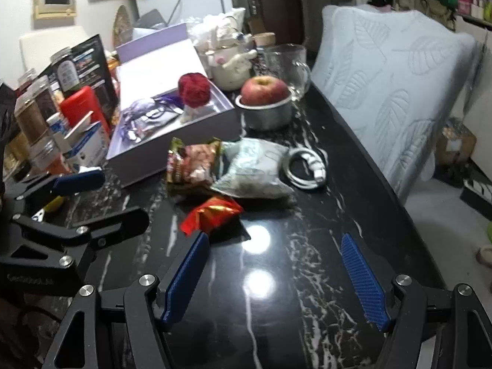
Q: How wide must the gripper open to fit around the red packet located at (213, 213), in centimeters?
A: 3.0
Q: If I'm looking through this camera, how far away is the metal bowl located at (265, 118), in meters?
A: 0.346
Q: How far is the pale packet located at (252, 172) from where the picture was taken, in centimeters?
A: 23.7
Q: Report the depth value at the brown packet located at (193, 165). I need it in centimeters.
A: 25.7
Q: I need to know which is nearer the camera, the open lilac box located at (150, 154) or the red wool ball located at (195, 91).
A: open lilac box
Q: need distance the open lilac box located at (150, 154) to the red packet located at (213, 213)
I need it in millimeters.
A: 172
